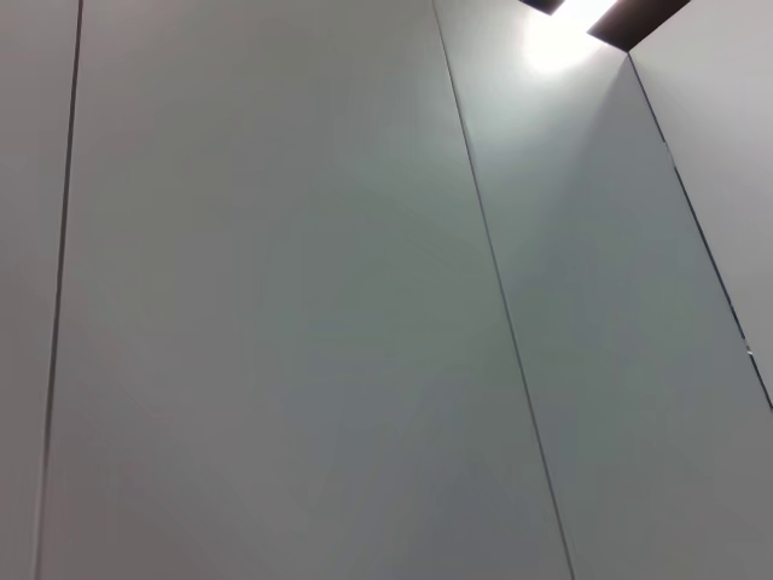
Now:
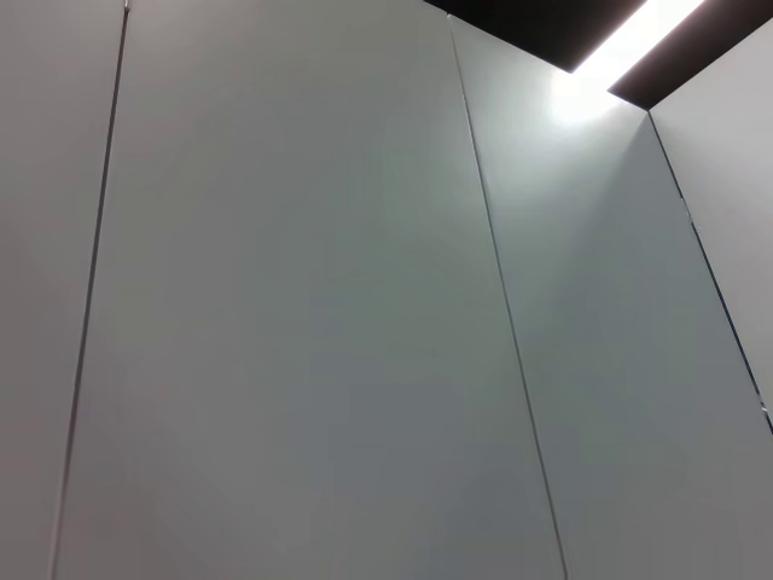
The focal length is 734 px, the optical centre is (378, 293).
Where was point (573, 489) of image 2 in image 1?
[560, 437]
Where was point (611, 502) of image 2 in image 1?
[598, 447]
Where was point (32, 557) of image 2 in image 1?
[15, 528]
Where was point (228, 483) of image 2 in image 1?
[215, 445]
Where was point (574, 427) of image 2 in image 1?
[560, 375]
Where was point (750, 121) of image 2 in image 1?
[731, 60]
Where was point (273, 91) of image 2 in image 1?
[243, 38]
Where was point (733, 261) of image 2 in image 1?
[715, 204]
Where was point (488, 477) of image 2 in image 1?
[476, 429]
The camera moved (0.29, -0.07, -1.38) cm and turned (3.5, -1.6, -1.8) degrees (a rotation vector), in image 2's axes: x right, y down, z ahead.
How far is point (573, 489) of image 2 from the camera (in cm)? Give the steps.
Same point in image 1: (560, 437)
Lens distortion: small
Without the rotation = (560, 437) rotated by (-3.5, 1.6, 1.8) degrees = (579, 492)
Disparity in x = 579 - 573 = 6 px, too small to triangulate
Depth by eye: about 69.0 cm
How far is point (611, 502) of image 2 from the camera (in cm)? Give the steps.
Same point in image 1: (598, 447)
Lens distortion: small
Without the rotation = (598, 447) rotated by (-3.5, 1.6, 1.8) degrees = (618, 503)
Disparity in x = 618 - 611 = 7 px, too small to triangulate
Depth by eye: about 71.1 cm
